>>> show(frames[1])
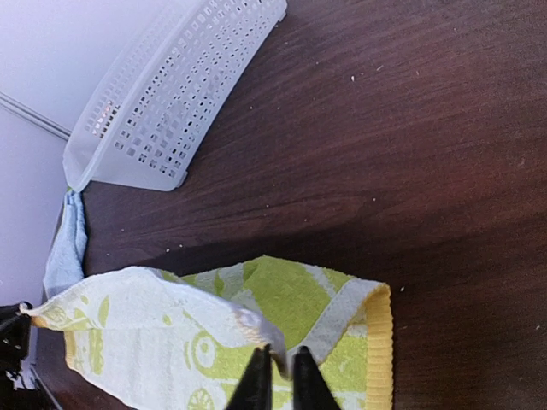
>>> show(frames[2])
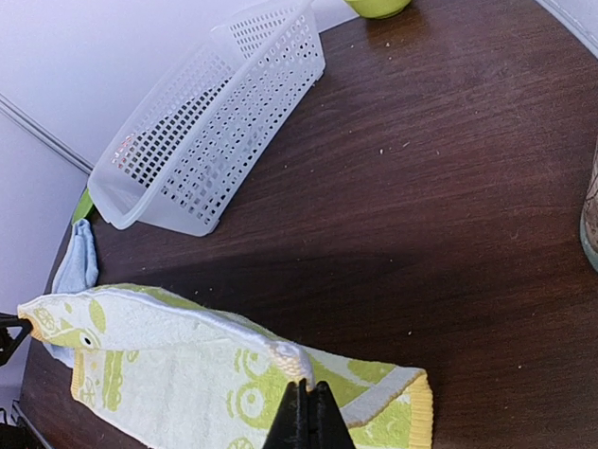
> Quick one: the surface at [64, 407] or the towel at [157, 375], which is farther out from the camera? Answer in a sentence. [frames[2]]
Of the towel at [157, 375] and the surface at [64, 407], the one sitting further away is the surface at [64, 407].
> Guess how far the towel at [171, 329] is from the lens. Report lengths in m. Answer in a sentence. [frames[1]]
Relative to the camera, the towel at [171, 329] sits at a depth of 0.221 meters.
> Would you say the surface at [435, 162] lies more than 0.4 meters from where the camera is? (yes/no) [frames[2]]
No
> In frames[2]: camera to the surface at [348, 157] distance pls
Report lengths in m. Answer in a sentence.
The surface at [348, 157] is at a depth of 0.296 meters.
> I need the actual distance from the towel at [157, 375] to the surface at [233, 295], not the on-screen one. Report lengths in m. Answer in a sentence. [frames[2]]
The Euclidean distance from the towel at [157, 375] to the surface at [233, 295] measures 0.123 meters.
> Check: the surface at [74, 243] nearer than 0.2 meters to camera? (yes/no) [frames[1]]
No
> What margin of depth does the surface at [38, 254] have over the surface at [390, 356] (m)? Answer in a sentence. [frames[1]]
Relative to the camera, the surface at [38, 254] is deeper than the surface at [390, 356] by 0.505 meters.
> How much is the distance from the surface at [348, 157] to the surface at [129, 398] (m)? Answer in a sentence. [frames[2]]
Measured in 3D, the distance from the surface at [348, 157] to the surface at [129, 398] is 0.353 meters.
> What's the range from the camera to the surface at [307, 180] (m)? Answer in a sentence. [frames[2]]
By my estimate, the surface at [307, 180] is 0.311 meters from the camera.
